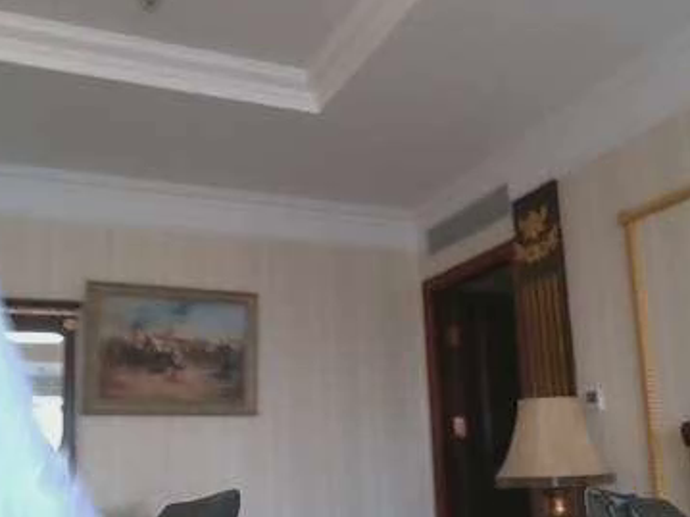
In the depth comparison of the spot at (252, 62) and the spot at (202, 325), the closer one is the spot at (252, 62).
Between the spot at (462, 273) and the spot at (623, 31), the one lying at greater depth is the spot at (462, 273).
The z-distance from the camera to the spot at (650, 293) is 273 cm.
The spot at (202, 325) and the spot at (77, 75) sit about 136 cm from each other.
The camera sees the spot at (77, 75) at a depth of 280 cm.
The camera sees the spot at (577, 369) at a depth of 305 cm.
